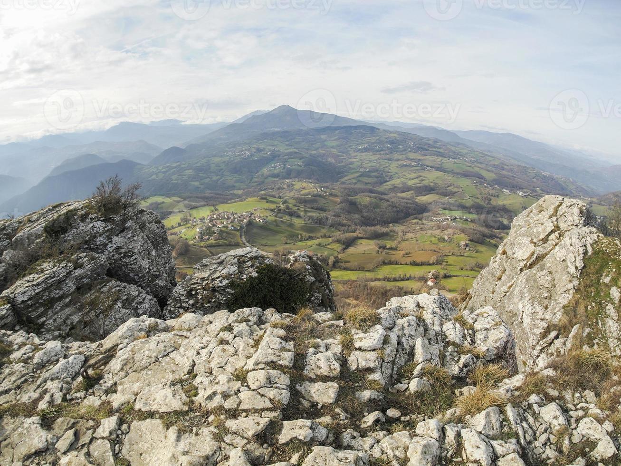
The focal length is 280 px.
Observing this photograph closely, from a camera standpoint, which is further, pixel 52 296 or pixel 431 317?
pixel 52 296

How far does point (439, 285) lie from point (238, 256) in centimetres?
6022

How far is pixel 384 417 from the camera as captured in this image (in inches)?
293

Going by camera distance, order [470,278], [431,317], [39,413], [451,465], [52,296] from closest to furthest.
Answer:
[451,465] → [39,413] → [431,317] → [52,296] → [470,278]

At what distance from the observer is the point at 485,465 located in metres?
5.72

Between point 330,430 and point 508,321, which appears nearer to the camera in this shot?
point 330,430

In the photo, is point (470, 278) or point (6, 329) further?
point (470, 278)

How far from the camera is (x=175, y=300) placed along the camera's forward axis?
16.8 m

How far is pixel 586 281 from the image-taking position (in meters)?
16.4

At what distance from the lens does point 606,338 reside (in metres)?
13.5

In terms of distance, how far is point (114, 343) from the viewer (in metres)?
10.3

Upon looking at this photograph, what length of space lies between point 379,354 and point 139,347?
26.7ft

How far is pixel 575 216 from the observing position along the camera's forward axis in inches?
833

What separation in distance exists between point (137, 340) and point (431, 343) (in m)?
10.4

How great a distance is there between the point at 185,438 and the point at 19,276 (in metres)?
14.1

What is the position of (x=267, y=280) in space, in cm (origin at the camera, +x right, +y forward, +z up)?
(-251, 1644, -277)

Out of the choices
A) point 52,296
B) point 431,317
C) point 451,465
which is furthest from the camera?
point 52,296

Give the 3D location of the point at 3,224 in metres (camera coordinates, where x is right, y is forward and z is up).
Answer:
(-18.15, 16.73, 0.52)

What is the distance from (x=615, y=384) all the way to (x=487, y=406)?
3725mm

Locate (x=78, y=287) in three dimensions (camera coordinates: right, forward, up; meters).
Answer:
(-12.09, 14.73, -2.83)

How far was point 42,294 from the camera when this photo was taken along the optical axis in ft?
44.3

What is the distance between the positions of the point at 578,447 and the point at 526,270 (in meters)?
17.7

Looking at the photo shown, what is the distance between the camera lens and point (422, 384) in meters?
8.22
